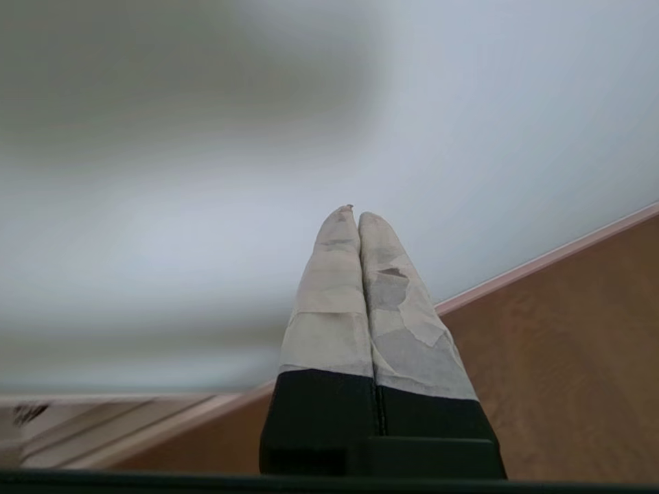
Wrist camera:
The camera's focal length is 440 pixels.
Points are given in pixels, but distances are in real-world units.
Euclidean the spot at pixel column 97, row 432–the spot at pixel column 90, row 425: 0.9 inches
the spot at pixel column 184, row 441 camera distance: 35.0 inches
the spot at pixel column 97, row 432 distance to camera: 33.1 inches
